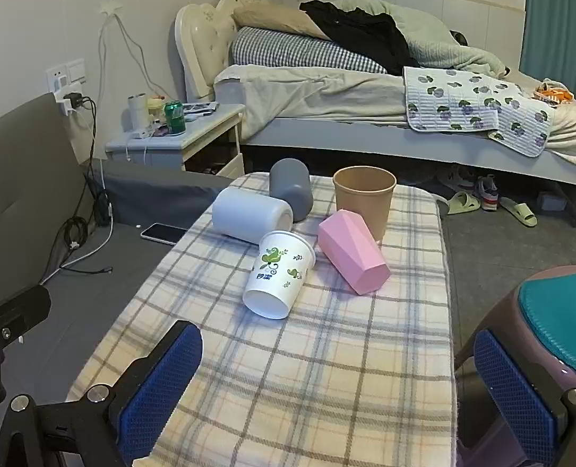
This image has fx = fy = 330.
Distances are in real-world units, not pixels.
Euclidean the spot at column 117, row 213–the spot at column 300, row 373	0.844 meters
distance the spot at column 505, row 93 to the spot at column 384, row 358	1.345 meters
the spot at column 300, row 373 z-depth	0.302 meters
range the spot at column 342, row 26 to the spot at column 480, row 307	1.386 meters
depth of the spot at column 386, row 21	1.329 meters
